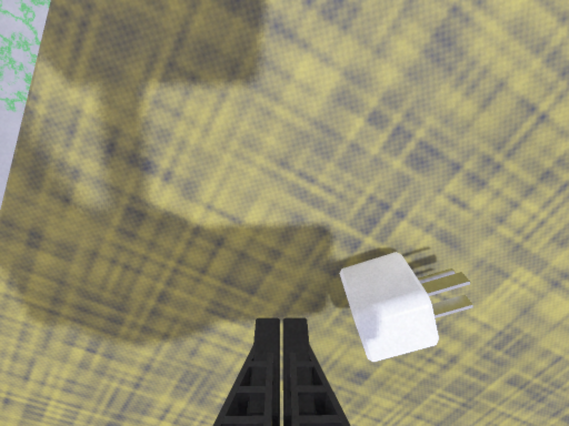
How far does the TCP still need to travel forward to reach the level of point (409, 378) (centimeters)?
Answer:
4 cm
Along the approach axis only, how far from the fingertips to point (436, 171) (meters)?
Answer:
0.04 m
